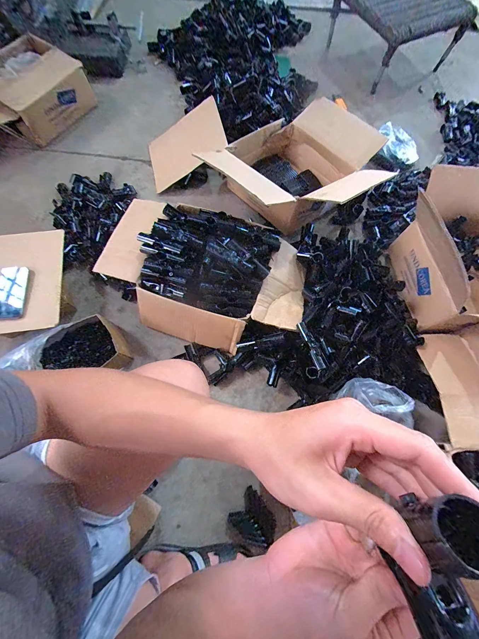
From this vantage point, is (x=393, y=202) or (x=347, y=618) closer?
(x=347, y=618)

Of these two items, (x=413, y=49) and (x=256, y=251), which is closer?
(x=256, y=251)

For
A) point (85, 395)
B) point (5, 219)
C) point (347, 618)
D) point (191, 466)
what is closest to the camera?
point (347, 618)

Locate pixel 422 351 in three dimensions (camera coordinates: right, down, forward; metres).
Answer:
(0.494, 0.085, 0.694)

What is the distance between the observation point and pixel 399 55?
1085mm

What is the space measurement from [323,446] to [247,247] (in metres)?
0.594

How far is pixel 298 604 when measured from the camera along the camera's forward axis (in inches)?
7.95

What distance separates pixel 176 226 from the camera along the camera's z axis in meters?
0.692

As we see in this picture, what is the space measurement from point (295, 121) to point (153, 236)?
0.683 metres

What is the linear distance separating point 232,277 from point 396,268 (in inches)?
22.43

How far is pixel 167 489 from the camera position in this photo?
0.665m

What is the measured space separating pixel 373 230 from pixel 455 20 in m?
1.031

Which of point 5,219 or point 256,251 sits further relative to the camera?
point 5,219

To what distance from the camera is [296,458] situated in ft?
0.562

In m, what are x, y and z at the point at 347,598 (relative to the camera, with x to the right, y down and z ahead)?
(0.078, 0.201, 0.186)

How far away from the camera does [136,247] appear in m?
0.693

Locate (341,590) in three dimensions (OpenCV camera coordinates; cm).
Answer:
(7.5, 20.1, 19.1)

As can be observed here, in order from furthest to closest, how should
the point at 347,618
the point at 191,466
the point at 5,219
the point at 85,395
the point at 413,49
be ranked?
the point at 413,49 > the point at 5,219 > the point at 191,466 > the point at 85,395 > the point at 347,618

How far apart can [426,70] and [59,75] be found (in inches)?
62.63

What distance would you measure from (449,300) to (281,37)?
1.431 meters

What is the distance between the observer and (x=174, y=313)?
717mm

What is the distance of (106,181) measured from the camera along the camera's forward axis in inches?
36.74

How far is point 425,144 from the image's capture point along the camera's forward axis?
1159 millimetres
